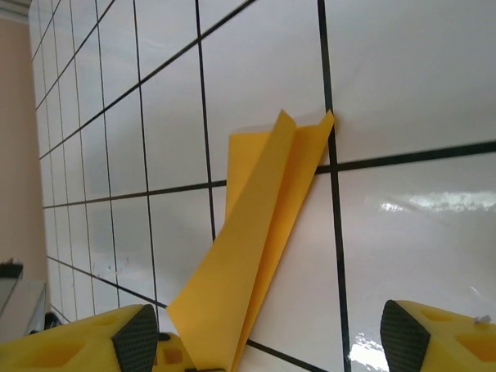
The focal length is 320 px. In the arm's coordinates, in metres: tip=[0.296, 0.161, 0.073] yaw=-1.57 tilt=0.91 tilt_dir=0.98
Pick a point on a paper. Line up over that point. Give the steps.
Paper: pixel (272, 167)
Spot straight below the gripper: (378, 279)
Gap right in the picture: about -0.042 m
Gap up in the picture: about 0.049 m
Picture right, in the arm's axes = (cos(yaw), sin(yaw)) = (cos(-1.57), sin(-1.57)) = (0.001, -1.000)
Picture up, in the arm's axes = (-sin(yaw), cos(yaw)) = (1.000, 0.001)
Move = gap right * picture right + gap up * picture up = -0.042 * (0.001, -1.000) + 0.049 * (1.000, 0.001) = (0.049, 0.042) m
New position = tip + move = (0.296, 0.161) + (0.049, 0.042) = (0.345, 0.203) m
Distance to move = sqrt(0.049^2 + 0.042^2) = 0.065 m
Lined up to begin with (within 0.02 m)? 0.065 >= 0.02, so no
